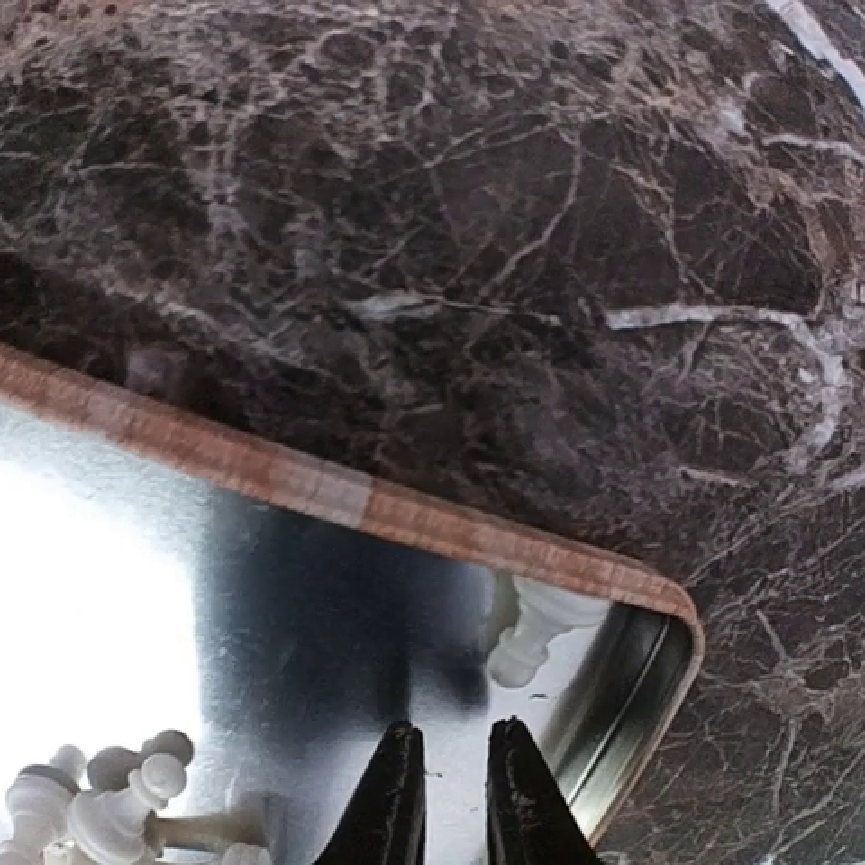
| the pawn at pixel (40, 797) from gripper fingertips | 0.079 m |
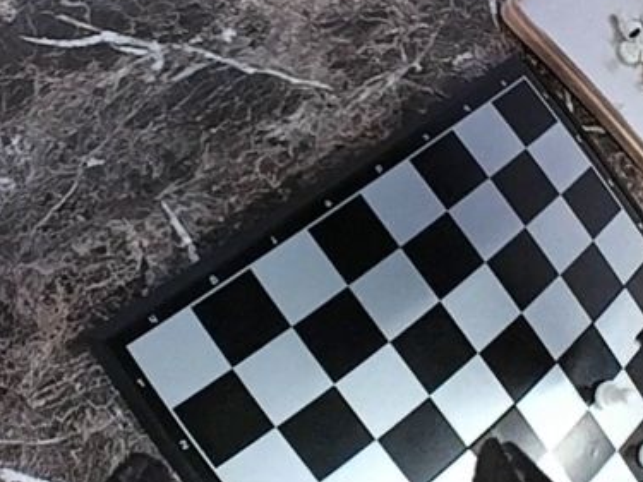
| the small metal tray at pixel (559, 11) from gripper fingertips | 0.359 m |
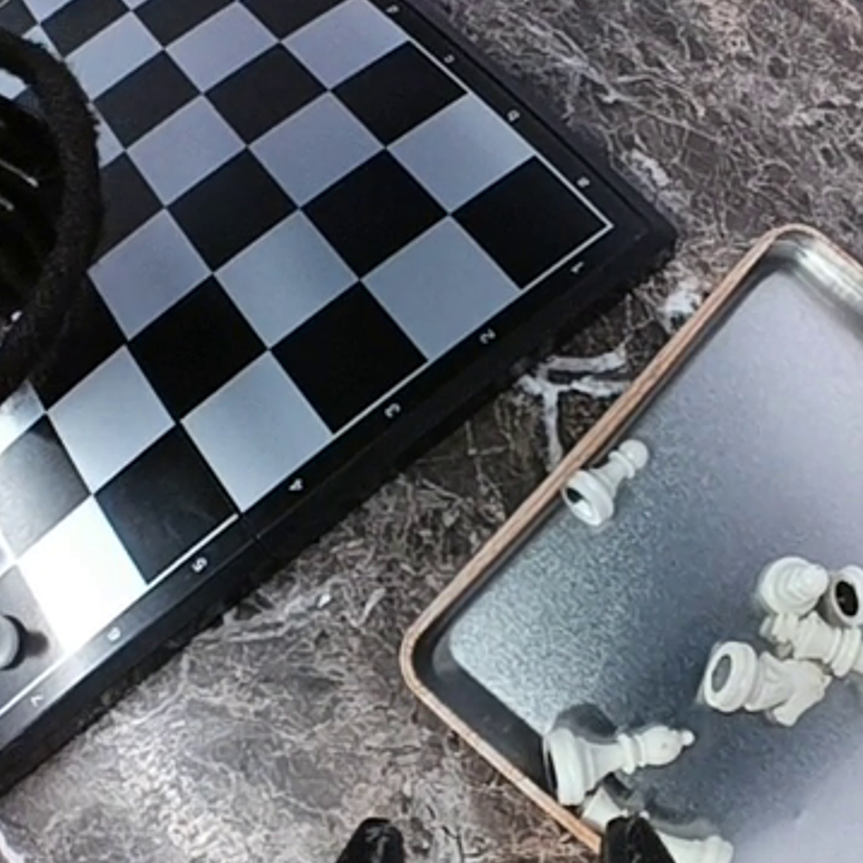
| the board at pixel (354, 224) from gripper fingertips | 0.180 m |
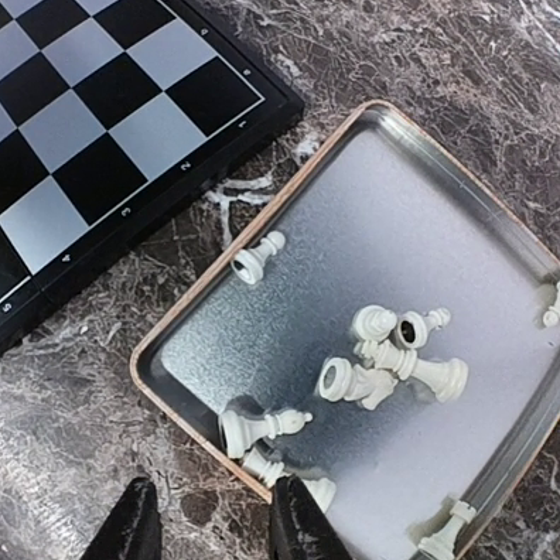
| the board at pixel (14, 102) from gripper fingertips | 0.197 m |
